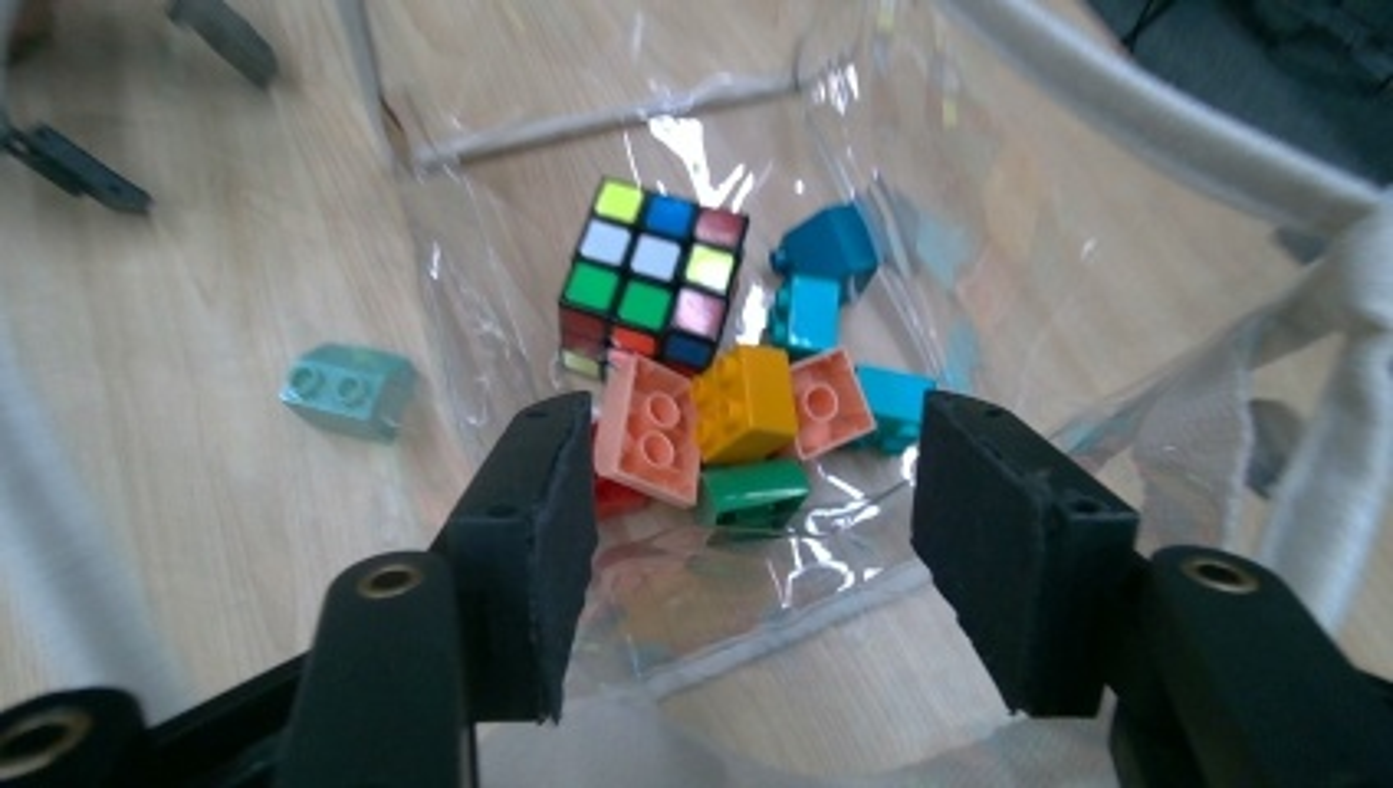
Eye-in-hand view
With pixel x growing to the right, is the x of the puzzle cube @ (655, 261) minus the x of the teal block @ (349, 385) positive or negative?
Positive
If the teal block @ (349, 385) were packed so it is in the same image column as the orange block @ (645, 438), would that mean pushing it right?
Yes
